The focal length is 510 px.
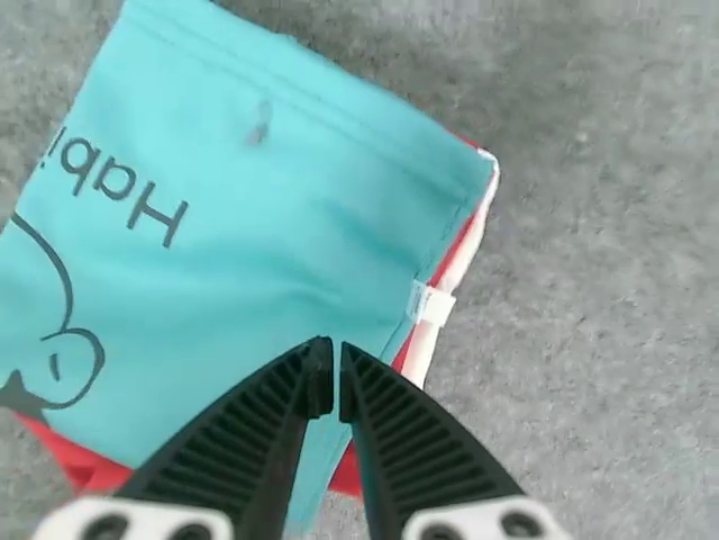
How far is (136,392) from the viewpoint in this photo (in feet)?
0.56

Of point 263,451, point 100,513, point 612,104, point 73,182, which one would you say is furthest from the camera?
point 612,104

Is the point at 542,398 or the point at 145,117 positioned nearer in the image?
the point at 145,117

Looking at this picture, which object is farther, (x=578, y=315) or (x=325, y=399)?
(x=578, y=315)

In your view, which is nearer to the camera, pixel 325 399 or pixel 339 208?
pixel 325 399

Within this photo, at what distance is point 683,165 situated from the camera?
0.26m

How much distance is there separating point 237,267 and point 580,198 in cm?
17.8

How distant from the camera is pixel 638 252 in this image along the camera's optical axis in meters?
0.27

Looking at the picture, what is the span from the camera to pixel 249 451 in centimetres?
9.2

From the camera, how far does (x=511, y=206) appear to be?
251mm

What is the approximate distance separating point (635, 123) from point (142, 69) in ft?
0.74

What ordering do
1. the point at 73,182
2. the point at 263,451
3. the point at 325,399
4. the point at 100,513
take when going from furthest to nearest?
1. the point at 73,182
2. the point at 325,399
3. the point at 263,451
4. the point at 100,513

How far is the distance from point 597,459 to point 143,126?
11.12 inches

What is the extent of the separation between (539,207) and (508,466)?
13.9 centimetres

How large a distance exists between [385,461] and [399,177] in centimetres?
11.2

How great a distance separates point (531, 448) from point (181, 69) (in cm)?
24.9

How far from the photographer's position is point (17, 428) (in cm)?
22.5

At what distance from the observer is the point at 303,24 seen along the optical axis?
219 millimetres

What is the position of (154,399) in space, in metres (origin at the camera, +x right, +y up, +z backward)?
(-0.068, -0.045, -0.172)

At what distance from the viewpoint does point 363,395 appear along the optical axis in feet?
0.36

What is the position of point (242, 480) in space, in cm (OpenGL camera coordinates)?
(-1.9, -3.6, -8.6)

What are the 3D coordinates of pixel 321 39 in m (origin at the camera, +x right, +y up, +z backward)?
(-0.015, 0.098, -0.221)

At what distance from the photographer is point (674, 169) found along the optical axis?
26.2 cm
